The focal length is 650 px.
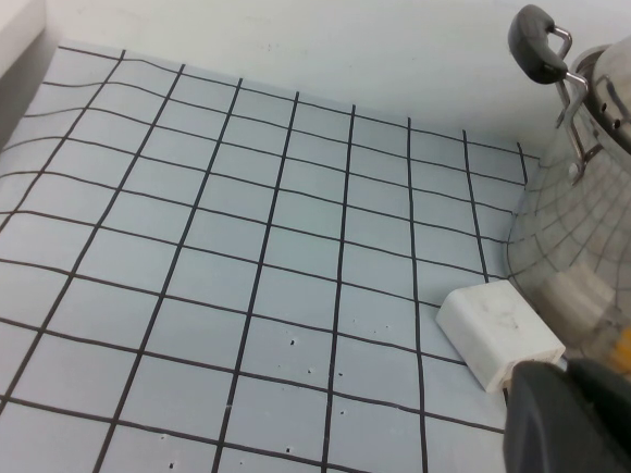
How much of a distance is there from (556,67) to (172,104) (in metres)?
0.320

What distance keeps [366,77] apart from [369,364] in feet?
0.882

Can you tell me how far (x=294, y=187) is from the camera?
0.492 meters

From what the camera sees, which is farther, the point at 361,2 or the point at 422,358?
the point at 361,2

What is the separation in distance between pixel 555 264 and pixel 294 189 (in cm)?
18.8

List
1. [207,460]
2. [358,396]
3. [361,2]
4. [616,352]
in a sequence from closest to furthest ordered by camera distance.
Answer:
[207,460], [358,396], [616,352], [361,2]

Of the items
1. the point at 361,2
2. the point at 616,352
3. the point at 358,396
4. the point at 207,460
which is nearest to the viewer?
the point at 207,460

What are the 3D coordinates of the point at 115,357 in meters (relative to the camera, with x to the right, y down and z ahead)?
(-0.106, 0.064, 0.347)

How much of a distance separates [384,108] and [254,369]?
0.293 m

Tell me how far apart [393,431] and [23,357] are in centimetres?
19.5

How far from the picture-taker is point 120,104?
1.721 ft

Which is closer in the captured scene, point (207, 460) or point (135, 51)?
point (207, 460)

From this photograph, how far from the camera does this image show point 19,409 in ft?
1.027

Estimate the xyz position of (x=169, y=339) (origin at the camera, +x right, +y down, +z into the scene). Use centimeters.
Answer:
(-8.1, 5.7, 36.2)

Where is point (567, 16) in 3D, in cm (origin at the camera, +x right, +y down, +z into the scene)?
(19.0, -16.6, 50.5)

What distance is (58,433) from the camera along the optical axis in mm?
308

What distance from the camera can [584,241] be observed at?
0.402 m

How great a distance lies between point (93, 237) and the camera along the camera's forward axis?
409 mm

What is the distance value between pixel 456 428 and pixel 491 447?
0.065ft

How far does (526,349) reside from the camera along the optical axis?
0.376m

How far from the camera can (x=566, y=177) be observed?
40.9 cm

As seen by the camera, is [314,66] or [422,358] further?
[314,66]

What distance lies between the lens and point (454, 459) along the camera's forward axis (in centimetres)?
34.4
